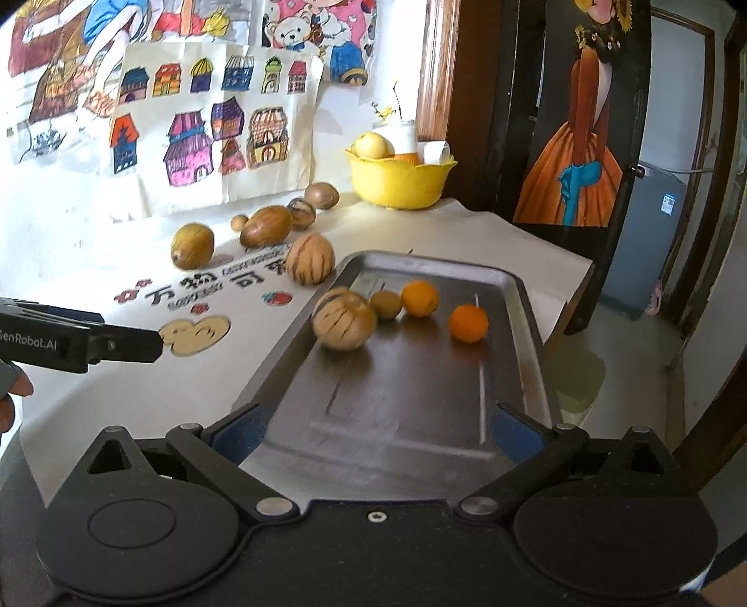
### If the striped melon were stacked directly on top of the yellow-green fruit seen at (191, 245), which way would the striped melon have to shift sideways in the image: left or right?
left

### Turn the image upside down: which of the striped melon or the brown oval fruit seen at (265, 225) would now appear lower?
the brown oval fruit

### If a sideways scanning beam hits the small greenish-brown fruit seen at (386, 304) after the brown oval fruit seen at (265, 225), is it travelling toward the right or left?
right

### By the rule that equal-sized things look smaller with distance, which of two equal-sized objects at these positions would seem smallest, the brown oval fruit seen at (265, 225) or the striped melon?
the brown oval fruit

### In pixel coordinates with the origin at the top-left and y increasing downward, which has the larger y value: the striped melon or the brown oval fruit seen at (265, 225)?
the striped melon

